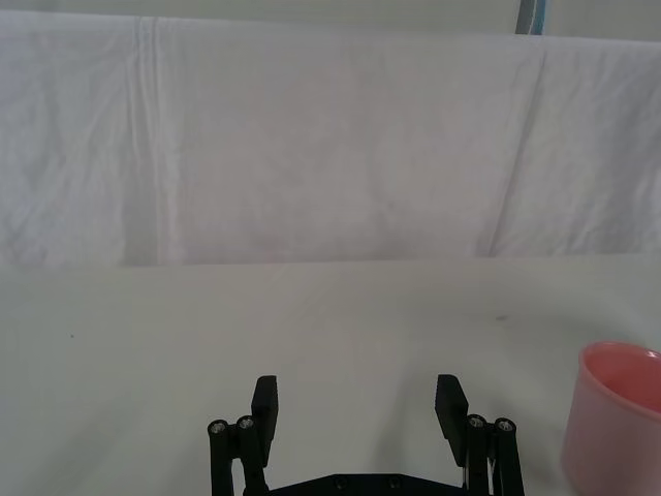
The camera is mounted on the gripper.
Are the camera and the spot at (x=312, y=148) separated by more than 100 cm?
No
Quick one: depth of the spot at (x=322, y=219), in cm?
Roughly 61.4 cm from the viewpoint.
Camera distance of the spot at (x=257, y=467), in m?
I'd estimate 0.140 m.
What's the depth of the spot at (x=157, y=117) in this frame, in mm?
Close to 516 mm.
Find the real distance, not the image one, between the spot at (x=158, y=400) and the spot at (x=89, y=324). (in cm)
That's roughly 15.3 cm.
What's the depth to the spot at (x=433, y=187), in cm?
Depth: 61.2 cm.
